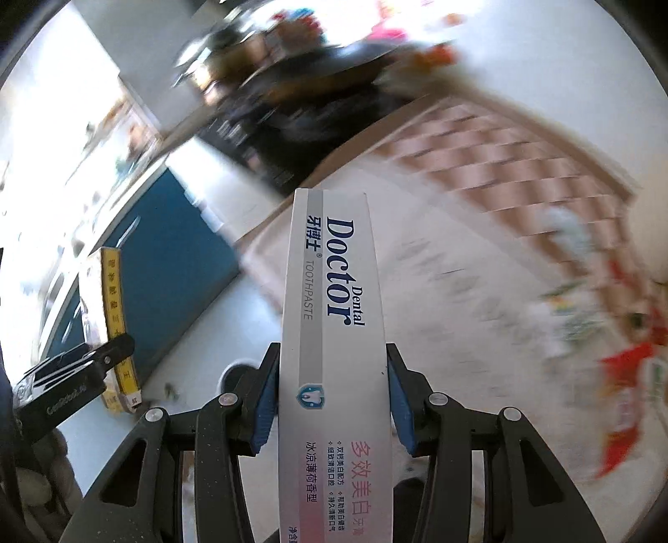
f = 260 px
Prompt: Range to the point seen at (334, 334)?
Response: 10.8 centimetres

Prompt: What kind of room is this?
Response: It is a kitchen with a stove, blue cabinets and a covered table.

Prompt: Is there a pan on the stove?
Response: Yes, a dark pan.

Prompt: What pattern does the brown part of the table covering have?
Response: A checkered pattern

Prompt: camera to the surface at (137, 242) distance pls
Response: 76.6 centimetres

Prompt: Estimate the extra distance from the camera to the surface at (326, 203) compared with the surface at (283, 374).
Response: 5.0 centimetres

